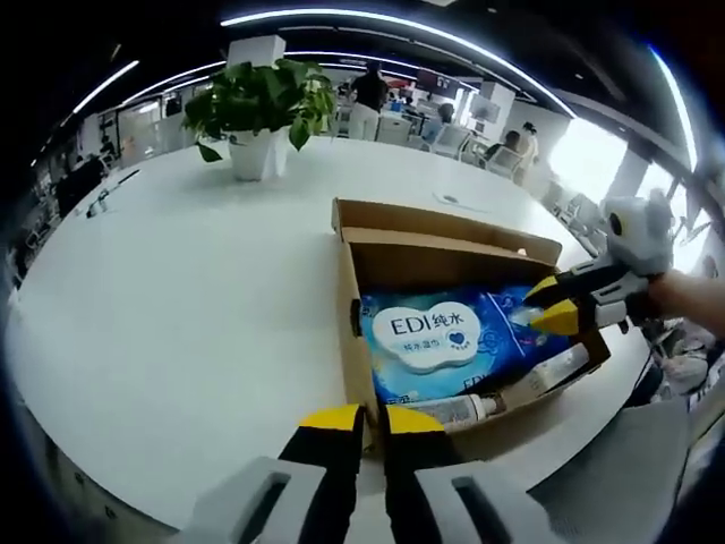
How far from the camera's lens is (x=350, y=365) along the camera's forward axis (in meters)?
0.170

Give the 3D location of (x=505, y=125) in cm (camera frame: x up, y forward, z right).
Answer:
(377.3, 365.9, 291.7)

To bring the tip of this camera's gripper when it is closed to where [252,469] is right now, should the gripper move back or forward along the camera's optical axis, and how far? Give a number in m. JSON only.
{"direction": "back", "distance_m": 0.077}

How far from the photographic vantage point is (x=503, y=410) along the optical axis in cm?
18.8

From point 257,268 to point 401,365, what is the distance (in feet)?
0.702

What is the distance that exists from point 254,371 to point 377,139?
9.995 ft

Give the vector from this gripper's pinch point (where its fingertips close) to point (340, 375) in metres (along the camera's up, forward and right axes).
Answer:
(-0.023, 0.085, -0.028)

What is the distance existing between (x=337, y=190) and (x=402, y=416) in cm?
47.2

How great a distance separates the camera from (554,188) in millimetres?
3021

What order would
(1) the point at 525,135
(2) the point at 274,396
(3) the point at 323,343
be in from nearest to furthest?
(2) the point at 274,396 → (3) the point at 323,343 → (1) the point at 525,135

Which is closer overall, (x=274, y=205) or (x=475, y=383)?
(x=475, y=383)

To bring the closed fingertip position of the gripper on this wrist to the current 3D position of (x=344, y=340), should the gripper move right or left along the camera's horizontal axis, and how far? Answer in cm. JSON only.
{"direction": "left", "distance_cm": 2.1}

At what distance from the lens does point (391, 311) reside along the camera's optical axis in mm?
233

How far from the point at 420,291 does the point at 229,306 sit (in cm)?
21.4

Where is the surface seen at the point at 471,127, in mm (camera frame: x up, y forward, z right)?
(2560, 2738, 1490)

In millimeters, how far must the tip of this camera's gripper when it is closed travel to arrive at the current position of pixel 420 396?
75

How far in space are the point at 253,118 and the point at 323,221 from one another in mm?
261

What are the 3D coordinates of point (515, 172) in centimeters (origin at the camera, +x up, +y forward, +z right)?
(170.9, 256.1, 197.4)

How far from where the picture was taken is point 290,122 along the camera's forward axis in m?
0.380

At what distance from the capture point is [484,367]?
0.196 meters

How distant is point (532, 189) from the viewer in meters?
3.229

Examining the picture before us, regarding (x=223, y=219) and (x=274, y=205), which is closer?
(x=223, y=219)

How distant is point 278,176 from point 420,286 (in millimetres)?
459

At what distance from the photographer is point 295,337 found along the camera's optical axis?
0.745 feet

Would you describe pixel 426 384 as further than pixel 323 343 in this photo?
No

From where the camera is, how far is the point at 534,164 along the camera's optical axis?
289.4 cm

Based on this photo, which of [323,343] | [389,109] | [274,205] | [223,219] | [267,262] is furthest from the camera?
[389,109]
